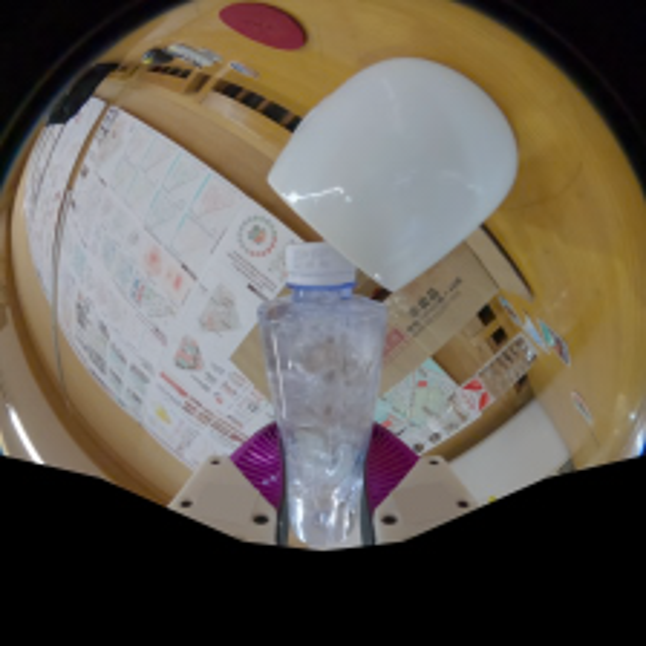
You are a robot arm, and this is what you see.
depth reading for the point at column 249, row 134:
16 inches
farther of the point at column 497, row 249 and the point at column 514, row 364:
the point at column 514, row 364
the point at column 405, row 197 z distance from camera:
3 inches
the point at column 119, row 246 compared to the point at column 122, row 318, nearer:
the point at column 119, row 246
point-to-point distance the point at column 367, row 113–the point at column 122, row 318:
36 inches
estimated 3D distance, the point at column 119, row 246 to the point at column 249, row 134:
20 inches
